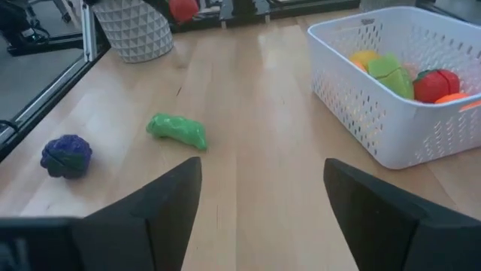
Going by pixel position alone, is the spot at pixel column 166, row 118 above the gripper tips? Yes.
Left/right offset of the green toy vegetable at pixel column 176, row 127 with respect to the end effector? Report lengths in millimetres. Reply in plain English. With respect to the gripper tips, the lateral displacement of the green toy vegetable at pixel column 176, row 127 is 88 mm to the left.
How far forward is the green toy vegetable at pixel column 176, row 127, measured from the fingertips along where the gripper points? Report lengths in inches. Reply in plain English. The along-axis distance from the fingertips to the green toy vegetable at pixel column 176, row 127 works out to 7.3 in.
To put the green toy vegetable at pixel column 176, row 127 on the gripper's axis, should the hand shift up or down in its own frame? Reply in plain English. To aim directly at the green toy vegetable at pixel column 176, row 127, the end effector must shift, in its own frame, down.
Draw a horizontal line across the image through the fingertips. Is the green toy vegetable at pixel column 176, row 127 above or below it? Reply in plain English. The green toy vegetable at pixel column 176, row 127 appears above the fingertips in the image.
